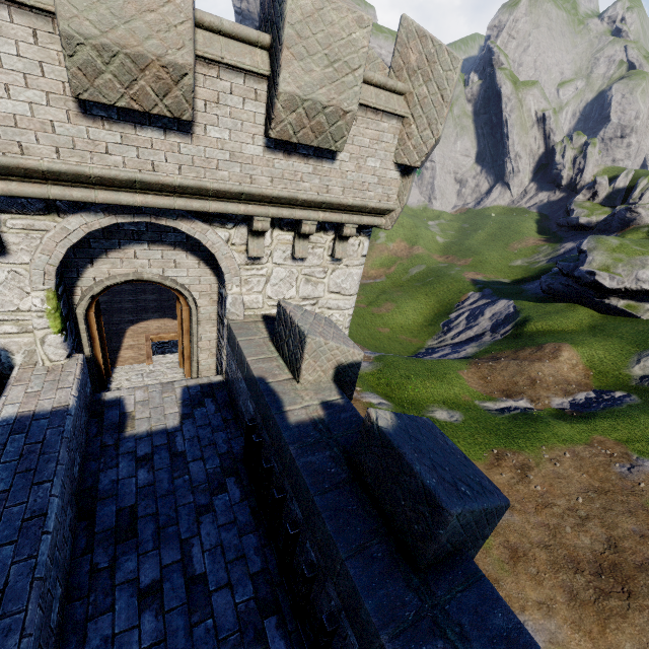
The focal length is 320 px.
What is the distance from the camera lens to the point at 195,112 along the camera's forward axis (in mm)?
4758

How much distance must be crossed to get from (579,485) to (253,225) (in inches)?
899

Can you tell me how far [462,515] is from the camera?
292 cm

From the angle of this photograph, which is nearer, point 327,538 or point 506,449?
point 327,538

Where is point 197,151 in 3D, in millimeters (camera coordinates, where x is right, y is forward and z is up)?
(-1964, 5008, 2668)

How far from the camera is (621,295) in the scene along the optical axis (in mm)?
34250

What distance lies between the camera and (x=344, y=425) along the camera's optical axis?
484 centimetres

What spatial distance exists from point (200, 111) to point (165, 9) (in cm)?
114

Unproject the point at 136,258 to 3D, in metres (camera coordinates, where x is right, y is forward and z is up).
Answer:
(-3.72, 6.42, 1.31)

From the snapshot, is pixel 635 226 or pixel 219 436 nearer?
pixel 219 436

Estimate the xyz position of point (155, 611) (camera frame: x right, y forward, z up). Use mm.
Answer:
(-2047, 3934, -3485)

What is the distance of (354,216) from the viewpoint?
6.94 metres

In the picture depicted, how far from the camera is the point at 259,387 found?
5.33 m

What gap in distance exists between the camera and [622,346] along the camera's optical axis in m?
29.2

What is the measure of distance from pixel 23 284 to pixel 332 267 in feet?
18.6

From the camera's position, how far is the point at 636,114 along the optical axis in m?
77.9

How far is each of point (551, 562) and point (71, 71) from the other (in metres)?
22.7

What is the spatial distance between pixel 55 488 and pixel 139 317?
7.33 m

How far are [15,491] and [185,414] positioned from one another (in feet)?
9.71

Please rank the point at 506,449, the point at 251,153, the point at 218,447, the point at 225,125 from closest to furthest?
the point at 225,125, the point at 251,153, the point at 218,447, the point at 506,449

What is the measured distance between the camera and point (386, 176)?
671 cm

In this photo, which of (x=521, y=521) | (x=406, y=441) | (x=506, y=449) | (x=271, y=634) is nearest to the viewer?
(x=406, y=441)

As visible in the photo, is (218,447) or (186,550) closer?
(186,550)
